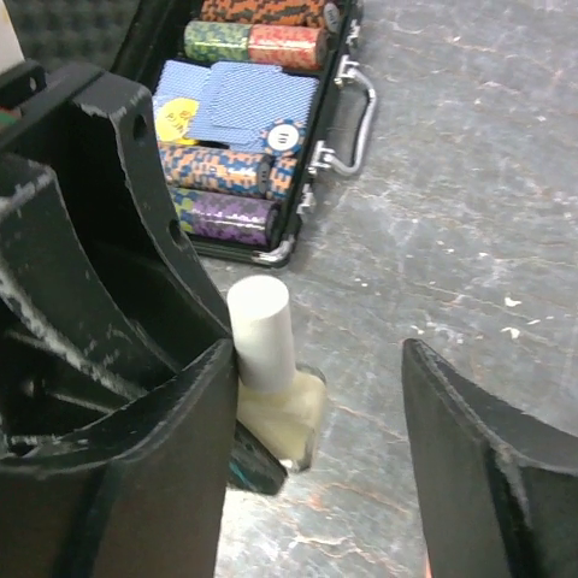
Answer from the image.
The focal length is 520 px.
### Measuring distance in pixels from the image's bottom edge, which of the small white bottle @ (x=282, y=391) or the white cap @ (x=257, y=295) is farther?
the white cap

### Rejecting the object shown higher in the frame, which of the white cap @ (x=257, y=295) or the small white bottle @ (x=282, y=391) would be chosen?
the small white bottle

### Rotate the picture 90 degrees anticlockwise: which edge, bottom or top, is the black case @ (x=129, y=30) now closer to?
bottom

